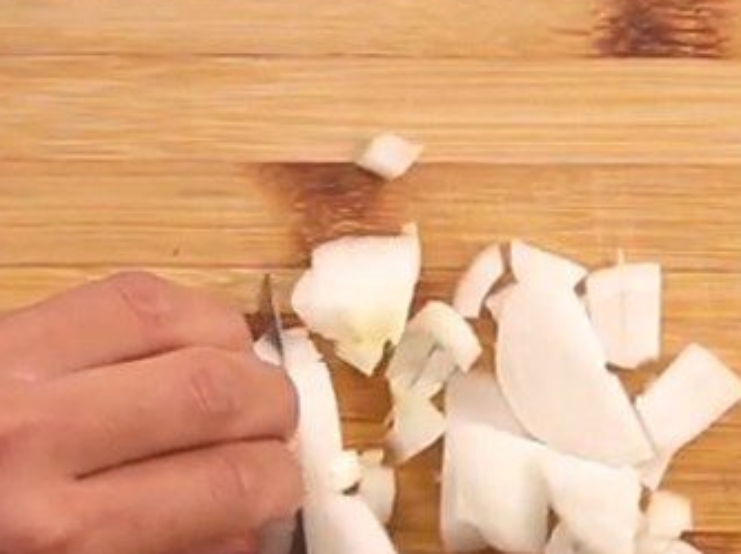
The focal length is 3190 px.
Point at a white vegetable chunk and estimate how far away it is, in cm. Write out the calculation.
Position in the image: (564, 379)
Endpoints: (510, 292), (619, 466)
Size in pixels = sqrt((619 - 510)^2 + (466 - 292)^2) = 205 px
Actual size: about 4.7 cm
Distance = focal length * actual size / size in pixels = 3190 * 4.7 / 205 = 73.1 cm
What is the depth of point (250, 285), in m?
0.747
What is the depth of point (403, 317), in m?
0.742
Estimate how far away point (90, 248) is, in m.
0.745
